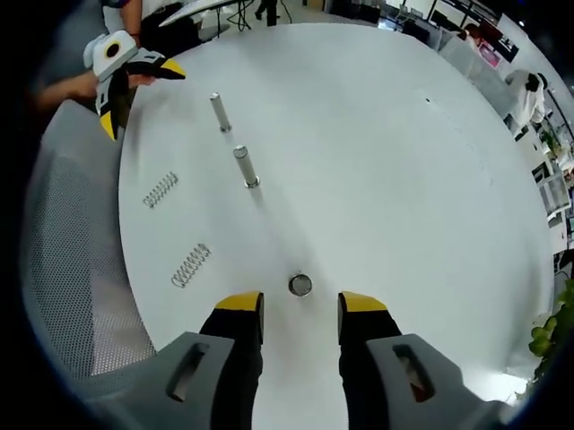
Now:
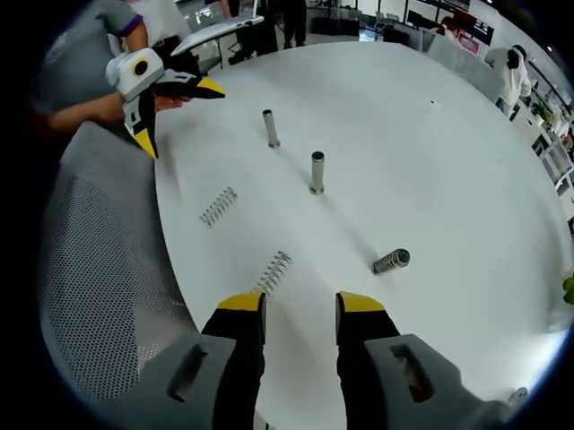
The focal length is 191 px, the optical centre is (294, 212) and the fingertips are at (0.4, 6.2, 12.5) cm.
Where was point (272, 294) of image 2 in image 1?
[189, 285]
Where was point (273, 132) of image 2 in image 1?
[222, 116]
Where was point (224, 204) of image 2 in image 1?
[166, 188]
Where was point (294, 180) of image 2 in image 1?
[234, 170]
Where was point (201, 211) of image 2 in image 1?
[146, 193]
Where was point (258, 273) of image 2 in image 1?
[180, 262]
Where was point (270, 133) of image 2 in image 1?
[220, 117]
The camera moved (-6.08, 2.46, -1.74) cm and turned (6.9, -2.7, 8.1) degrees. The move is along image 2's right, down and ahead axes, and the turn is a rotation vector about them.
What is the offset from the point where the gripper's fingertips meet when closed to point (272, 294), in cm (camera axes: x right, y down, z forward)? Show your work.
In image 1: (189, 285)
Lens distortion: too large to triangulate
Estimated depth ≈ 16.6 cm
Right of the camera ≈ -2.1 cm
Down from the camera ≈ 7.7 cm
From the fingertips = (right, down, depth) - fingertips = (-2.1, 7.7, 16.6) - (0.4, 6.2, 12.5) = (-2.5, 1.5, 4.1) cm
Between the fingers? no
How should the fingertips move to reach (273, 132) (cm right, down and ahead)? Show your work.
In image 1: (222, 116)
Lens distortion: too large to triangulate
Estimated depth ≈ 23.0 cm
Right of the camera ≈ -2.7 cm
Down from the camera ≈ -10.3 cm
From the fingertips = (right, down, depth) - fingertips = (-2.7, -10.3, 23.0) - (0.4, 6.2, 12.5) = (-3.1, -16.5, 10.5) cm
Between the fingers? no
